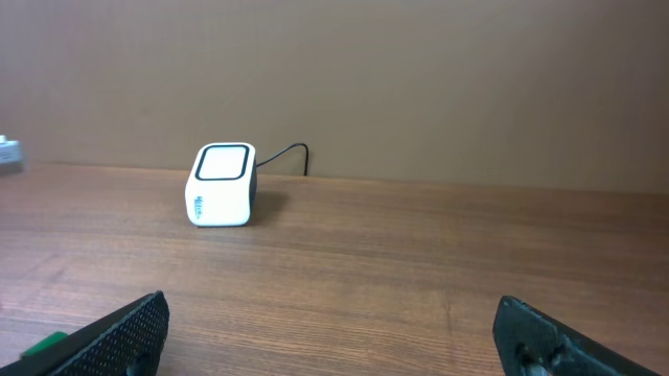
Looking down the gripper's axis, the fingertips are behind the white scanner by 36 cm.
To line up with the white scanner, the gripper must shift left.
